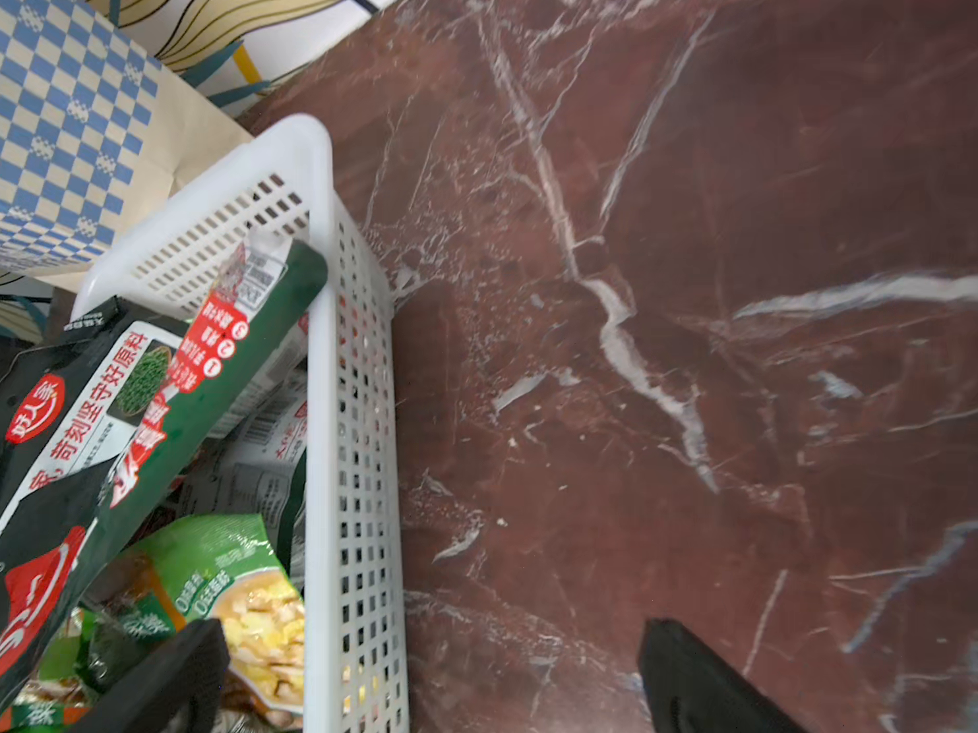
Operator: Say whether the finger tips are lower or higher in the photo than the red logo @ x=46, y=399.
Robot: lower
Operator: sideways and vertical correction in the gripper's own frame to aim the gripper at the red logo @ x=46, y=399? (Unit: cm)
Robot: left: 25.9 / down: 5.1
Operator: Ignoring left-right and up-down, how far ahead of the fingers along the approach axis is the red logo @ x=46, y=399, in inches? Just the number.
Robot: 7.8
